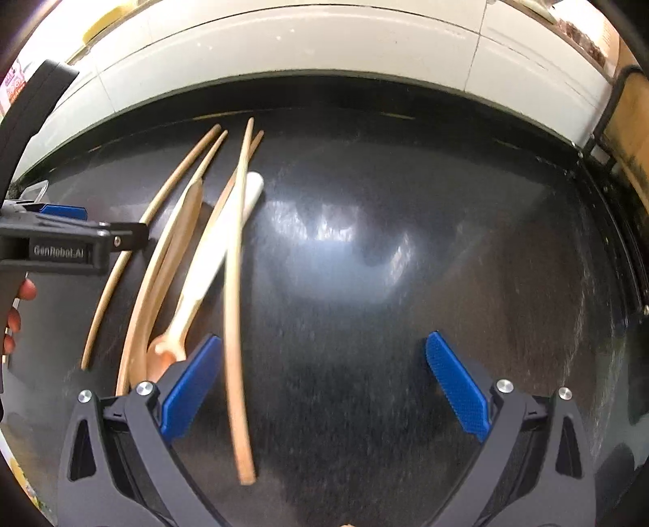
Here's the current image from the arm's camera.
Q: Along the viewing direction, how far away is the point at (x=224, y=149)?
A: Approximately 17 cm
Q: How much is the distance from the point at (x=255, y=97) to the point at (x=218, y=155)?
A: Approximately 8 cm
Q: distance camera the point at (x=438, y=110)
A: Approximately 18 cm
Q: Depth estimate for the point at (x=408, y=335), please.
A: Approximately 11 cm
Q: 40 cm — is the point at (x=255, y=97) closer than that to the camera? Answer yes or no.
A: Yes
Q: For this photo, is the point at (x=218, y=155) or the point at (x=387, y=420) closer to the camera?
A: The point at (x=387, y=420)
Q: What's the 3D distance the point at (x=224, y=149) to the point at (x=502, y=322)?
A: Approximately 22 cm
